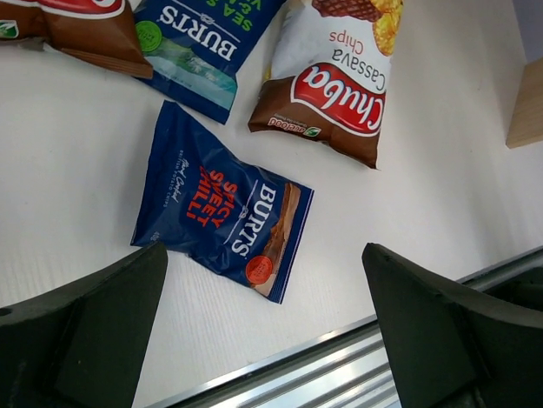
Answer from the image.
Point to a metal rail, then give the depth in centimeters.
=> (x=339, y=378), 38.7 centimetres
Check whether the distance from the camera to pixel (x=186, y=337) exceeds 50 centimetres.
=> No.
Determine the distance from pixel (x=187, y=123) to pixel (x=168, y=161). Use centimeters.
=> 4.6
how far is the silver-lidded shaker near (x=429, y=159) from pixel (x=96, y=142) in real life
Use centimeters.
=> No silver-lidded shaker visible.
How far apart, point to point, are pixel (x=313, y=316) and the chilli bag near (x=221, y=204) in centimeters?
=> 17.1
